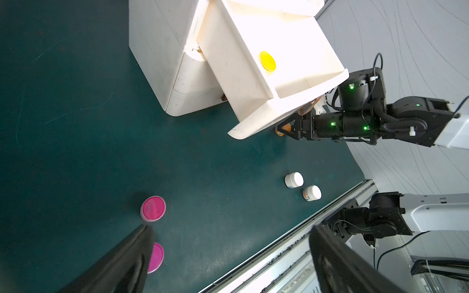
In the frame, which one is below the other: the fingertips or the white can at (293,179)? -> The fingertips
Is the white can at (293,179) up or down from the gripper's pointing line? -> Down
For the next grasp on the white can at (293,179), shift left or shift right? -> Right
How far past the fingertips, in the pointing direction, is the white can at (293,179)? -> 26 centimeters
